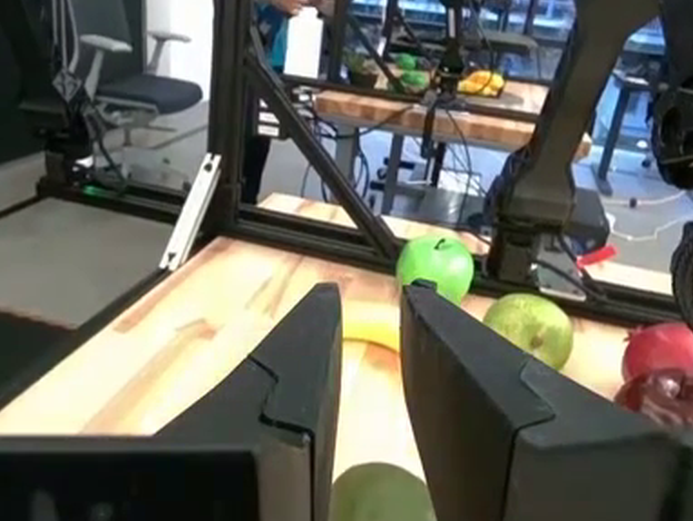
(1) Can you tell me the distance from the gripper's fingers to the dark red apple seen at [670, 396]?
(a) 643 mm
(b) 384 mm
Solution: (b) 384 mm
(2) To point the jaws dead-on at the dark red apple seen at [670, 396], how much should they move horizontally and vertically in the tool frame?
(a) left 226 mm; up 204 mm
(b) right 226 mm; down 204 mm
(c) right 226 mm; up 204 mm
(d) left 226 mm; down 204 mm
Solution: (b) right 226 mm; down 204 mm
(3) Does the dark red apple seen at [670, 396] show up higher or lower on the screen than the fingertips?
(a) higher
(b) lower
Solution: (b) lower
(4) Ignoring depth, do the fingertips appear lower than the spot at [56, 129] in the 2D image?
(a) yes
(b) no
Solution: (a) yes
